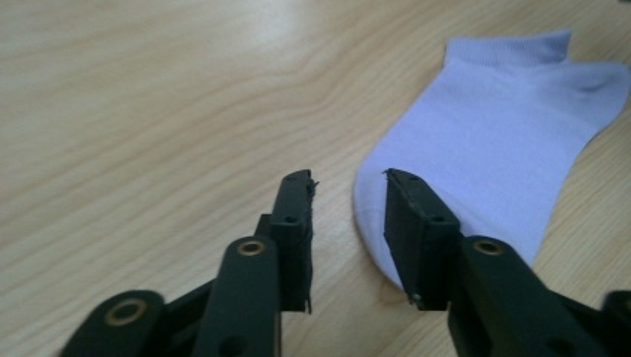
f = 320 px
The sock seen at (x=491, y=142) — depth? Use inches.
~6.3 in.
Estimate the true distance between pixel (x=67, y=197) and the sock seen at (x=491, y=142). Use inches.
~7.8 in.
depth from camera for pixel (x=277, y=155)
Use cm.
~15.5 cm.
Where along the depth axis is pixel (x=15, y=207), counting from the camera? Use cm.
~13.5 cm.
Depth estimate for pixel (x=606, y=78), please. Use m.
~0.184 m.
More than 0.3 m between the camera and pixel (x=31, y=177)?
No.
